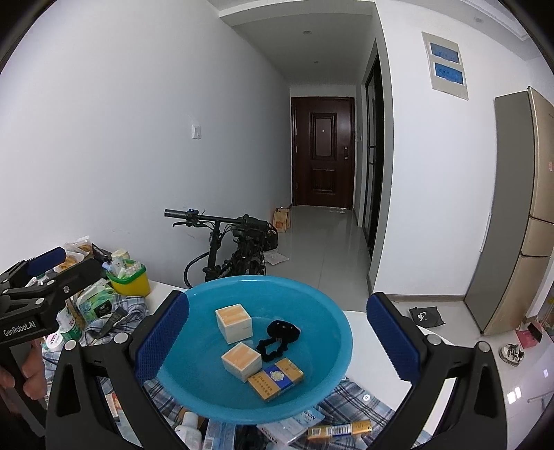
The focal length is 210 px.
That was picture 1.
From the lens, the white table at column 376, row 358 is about 0.35 m away.
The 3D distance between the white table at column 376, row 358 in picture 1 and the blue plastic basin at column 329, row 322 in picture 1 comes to 0.14 m.
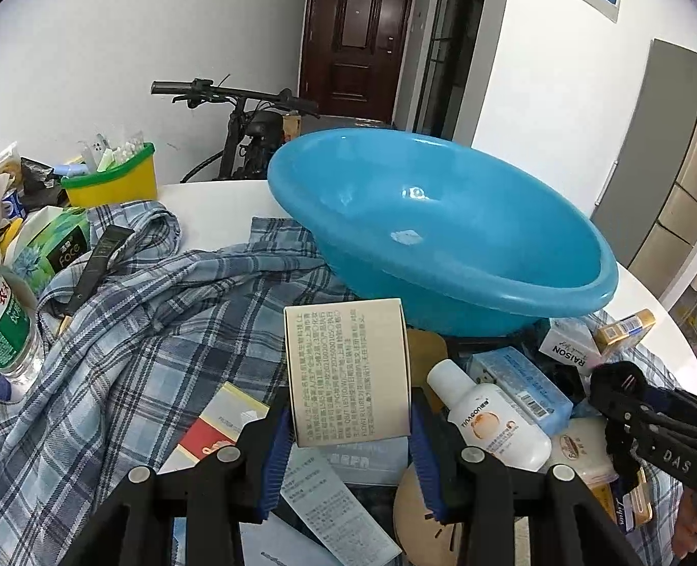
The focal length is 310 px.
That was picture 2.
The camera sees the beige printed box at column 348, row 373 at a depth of 0.10 m.
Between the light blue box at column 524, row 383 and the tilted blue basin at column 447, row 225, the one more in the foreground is the light blue box.
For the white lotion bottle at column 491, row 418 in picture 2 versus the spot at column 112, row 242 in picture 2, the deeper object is the spot at column 112, row 242 in picture 2.
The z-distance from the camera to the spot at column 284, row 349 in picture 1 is 0.38 m.
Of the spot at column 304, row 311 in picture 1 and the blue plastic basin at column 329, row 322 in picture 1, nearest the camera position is the blue plastic basin at column 329, row 322 in picture 1.
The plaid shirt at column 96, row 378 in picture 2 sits 0.15 m from the camera.
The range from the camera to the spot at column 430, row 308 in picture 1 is 1.28 m.
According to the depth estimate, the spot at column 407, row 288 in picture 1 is 1.46 m from the camera.
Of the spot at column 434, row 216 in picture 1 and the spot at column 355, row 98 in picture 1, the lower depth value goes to the spot at column 434, row 216 in picture 1.
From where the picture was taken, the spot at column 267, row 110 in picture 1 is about 2.47 m away.
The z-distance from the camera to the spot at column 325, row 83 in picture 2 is 3.37 m.
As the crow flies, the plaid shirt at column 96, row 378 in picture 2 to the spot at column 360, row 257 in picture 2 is 0.19 m.
